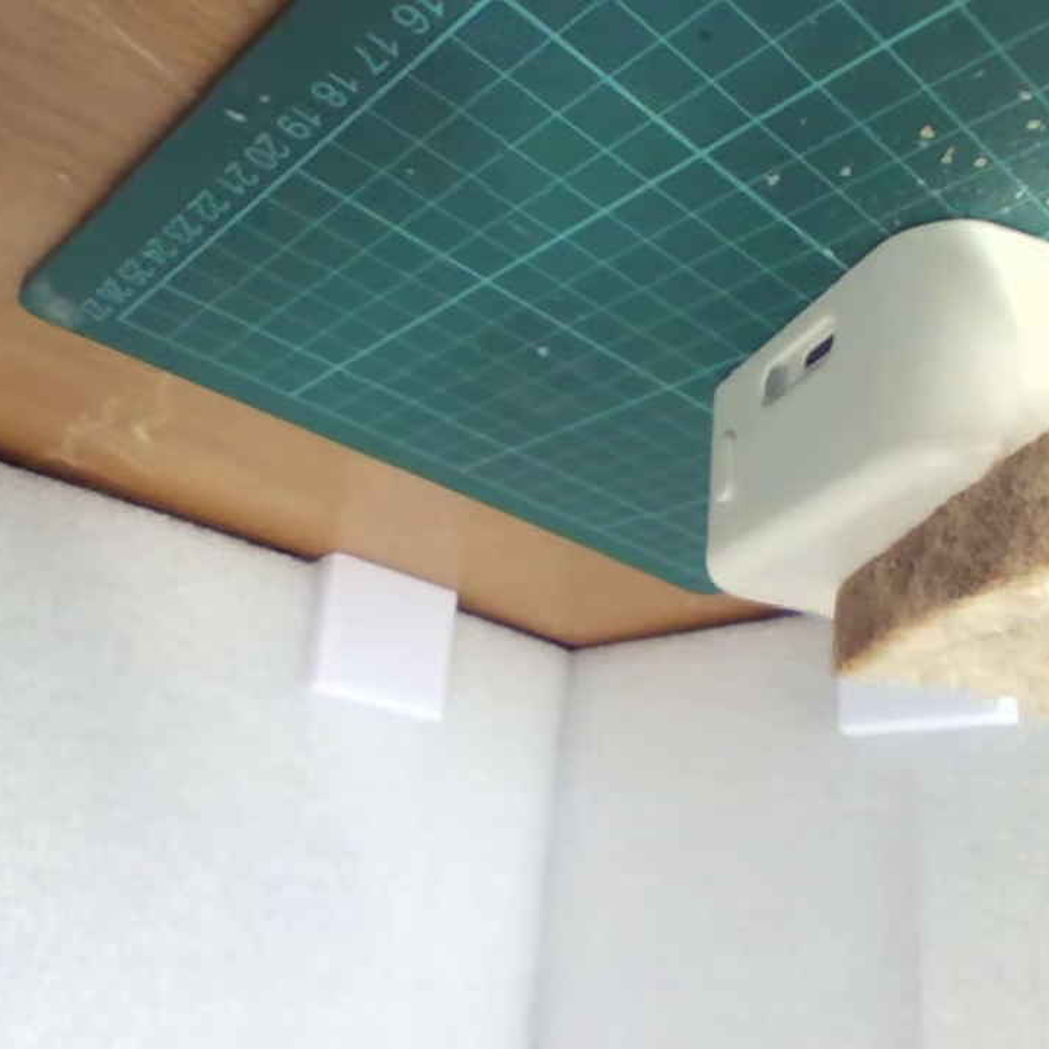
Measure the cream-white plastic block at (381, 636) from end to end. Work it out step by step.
True size ≈ 6.8 cm
Edges: (373, 707), (390, 568)
Size in the image = √((390 − 373)² + (707 − 568)²) = 140 px
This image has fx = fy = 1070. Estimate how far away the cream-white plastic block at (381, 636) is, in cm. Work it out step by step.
Depth = focal length × true size / size in the image = 1070 × 6.8 / 140 = 52.0 cm
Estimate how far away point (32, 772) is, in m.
0.42
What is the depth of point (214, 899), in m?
0.46
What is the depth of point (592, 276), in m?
0.28
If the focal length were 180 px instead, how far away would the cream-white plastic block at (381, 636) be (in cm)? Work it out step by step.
Depth = focal length × true size / size in the image = 180 × 6.8 / 140 = 8.7 cm
